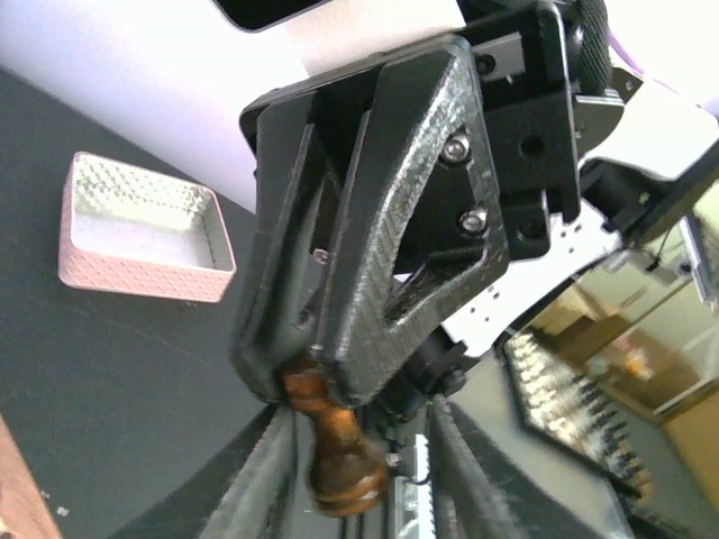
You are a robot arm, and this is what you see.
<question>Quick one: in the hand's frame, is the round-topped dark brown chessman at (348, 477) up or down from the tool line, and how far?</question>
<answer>Down 5 millimeters.</answer>
